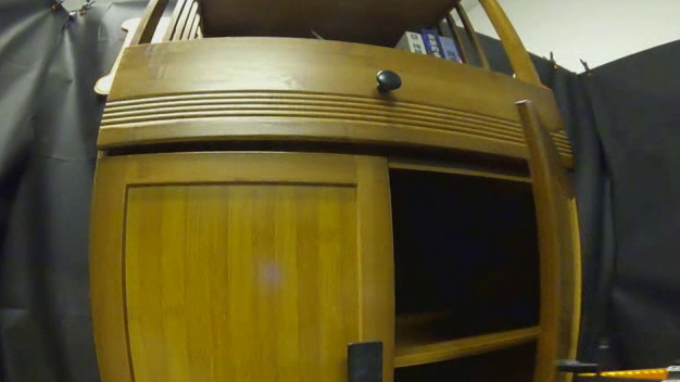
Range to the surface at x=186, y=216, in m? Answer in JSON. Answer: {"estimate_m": 0.279}
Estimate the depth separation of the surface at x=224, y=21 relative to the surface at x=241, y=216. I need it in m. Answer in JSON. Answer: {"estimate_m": 0.412}
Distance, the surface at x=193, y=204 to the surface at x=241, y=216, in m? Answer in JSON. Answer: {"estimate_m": 0.044}
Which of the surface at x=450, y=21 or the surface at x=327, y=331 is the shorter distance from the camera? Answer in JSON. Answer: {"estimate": "surface at x=327, y=331"}
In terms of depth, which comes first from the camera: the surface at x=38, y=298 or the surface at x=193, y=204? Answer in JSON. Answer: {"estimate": "surface at x=193, y=204"}
